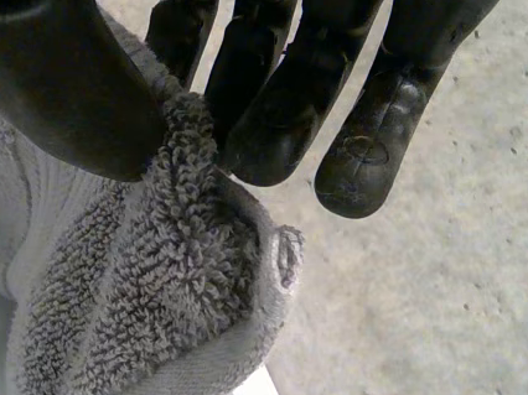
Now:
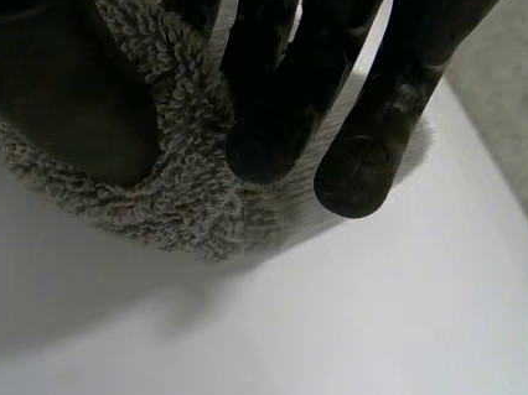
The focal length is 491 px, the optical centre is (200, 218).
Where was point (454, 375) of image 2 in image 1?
out of view
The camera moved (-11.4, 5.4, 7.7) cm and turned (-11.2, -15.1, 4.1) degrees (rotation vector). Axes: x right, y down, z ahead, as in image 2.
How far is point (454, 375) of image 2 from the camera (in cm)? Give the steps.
In image 1: out of view, so can't triangulate
Estimated depth ≈ 34.4 cm
